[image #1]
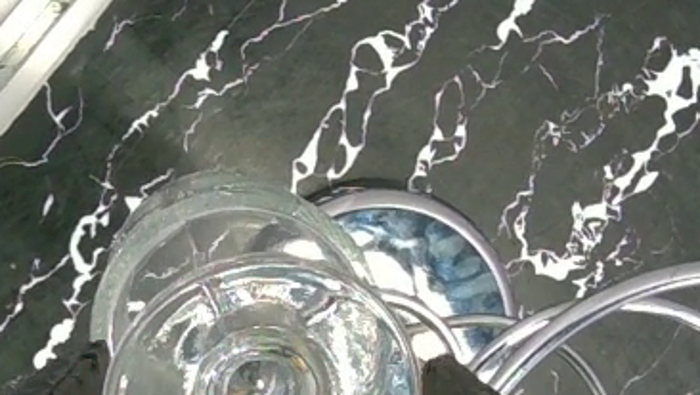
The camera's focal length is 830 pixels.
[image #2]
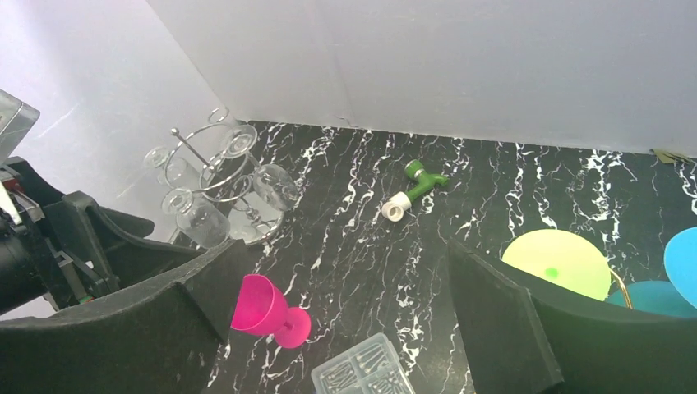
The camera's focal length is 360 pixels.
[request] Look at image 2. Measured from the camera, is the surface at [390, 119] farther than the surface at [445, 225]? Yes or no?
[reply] Yes.
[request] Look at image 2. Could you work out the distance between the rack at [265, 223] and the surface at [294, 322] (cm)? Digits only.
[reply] 23.7
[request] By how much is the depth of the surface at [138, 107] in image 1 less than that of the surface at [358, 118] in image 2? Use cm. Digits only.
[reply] 47.3
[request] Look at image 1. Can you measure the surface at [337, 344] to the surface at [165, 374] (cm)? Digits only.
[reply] 3.0
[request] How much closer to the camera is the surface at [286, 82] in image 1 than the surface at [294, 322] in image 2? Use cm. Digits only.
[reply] 24.4
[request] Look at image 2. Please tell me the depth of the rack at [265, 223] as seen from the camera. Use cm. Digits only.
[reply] 78.6
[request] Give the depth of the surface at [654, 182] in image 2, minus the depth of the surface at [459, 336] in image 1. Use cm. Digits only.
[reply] 20.3
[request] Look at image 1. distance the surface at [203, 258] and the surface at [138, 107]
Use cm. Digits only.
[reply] 24.6
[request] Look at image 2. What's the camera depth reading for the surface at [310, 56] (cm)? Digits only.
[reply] 74.9
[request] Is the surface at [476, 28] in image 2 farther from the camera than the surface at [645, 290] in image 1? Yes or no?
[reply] Yes.
